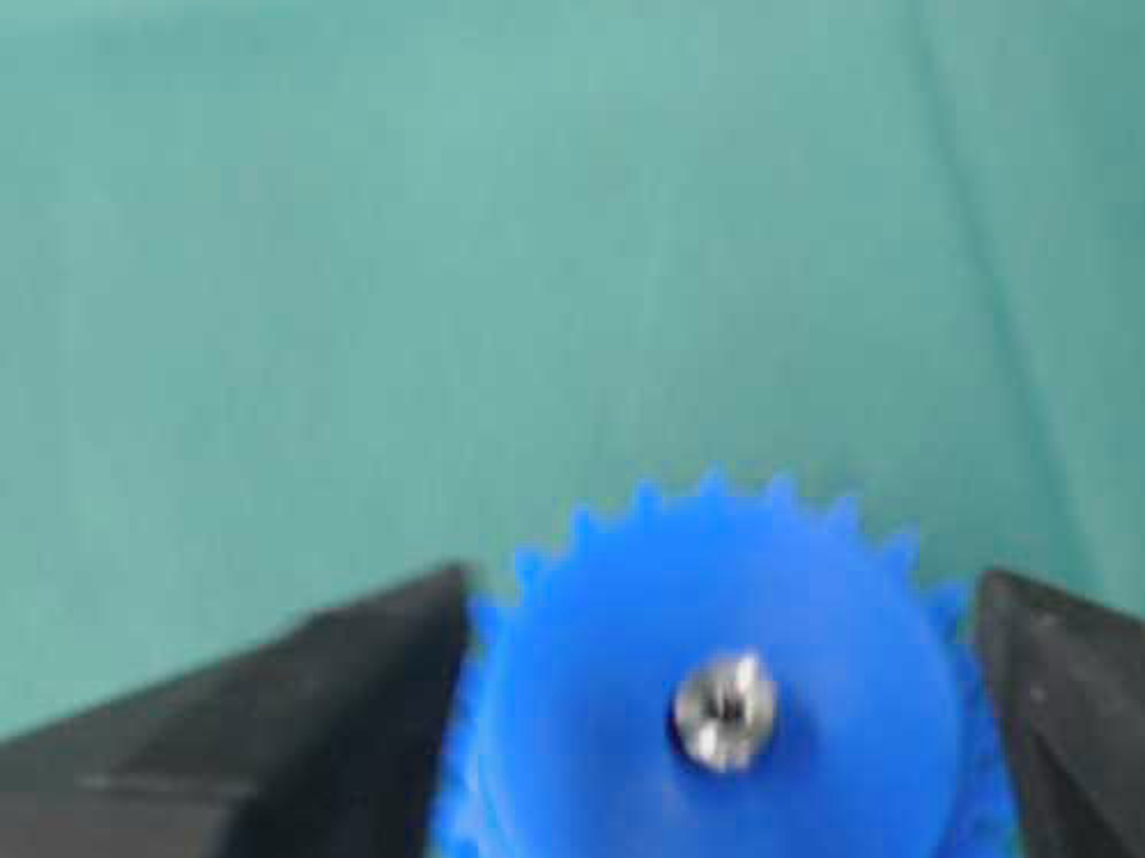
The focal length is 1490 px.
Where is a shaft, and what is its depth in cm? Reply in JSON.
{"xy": [725, 714], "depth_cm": 17.7}
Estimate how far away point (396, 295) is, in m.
0.25
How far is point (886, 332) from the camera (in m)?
0.25
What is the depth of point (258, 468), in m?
0.24
